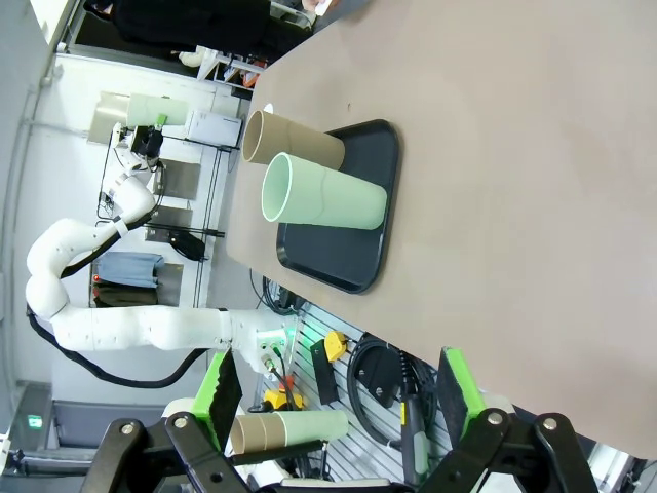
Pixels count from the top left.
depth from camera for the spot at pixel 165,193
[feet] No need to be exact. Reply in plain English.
About 13 feet from the camera.
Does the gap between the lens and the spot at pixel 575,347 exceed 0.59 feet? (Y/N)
Y
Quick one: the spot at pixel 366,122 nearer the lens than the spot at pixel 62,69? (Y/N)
Y
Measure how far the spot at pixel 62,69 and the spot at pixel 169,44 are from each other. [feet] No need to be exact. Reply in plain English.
Close to 7 feet.
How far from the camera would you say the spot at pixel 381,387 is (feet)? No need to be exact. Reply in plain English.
It's roughly 2 feet from the lens.
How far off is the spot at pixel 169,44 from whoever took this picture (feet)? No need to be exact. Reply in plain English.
Roughly 7 feet from the viewpoint.
